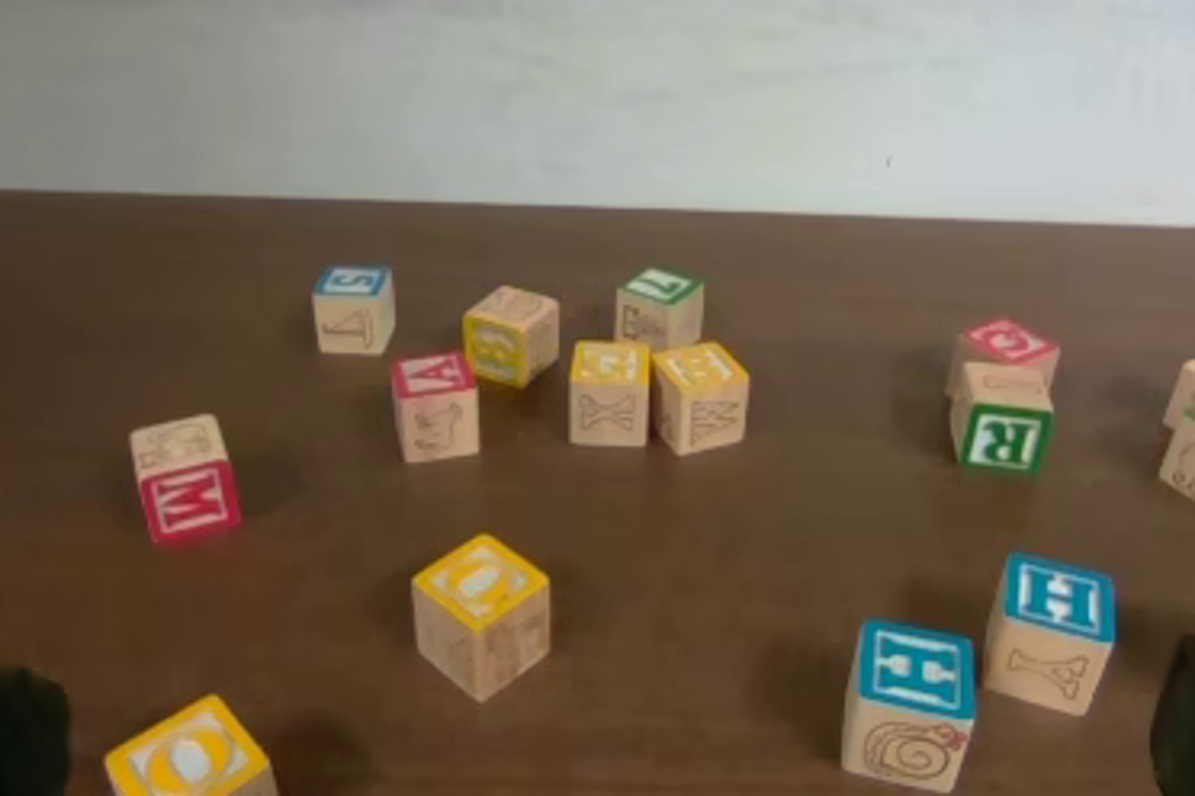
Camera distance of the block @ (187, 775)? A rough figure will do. About 25 centimeters.
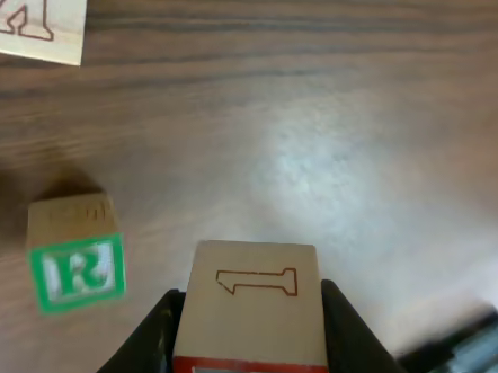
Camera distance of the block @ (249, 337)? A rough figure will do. About 8 centimeters.
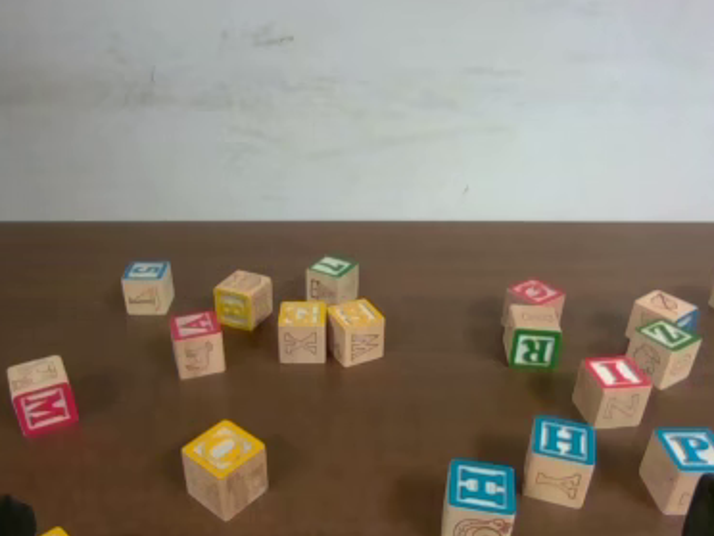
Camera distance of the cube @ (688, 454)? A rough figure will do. About 30 centimeters.
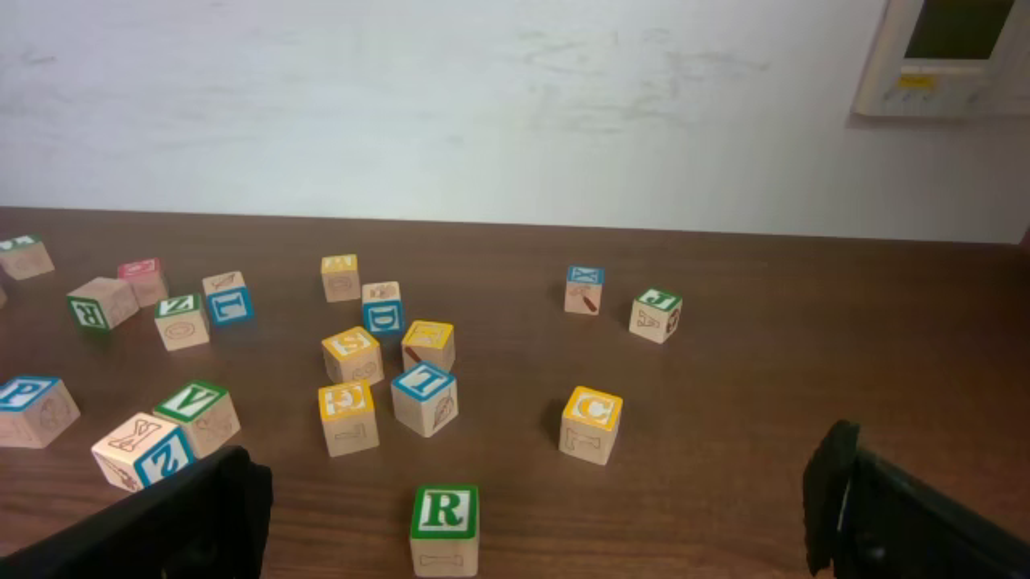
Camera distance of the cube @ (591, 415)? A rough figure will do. About 31 centimeters.
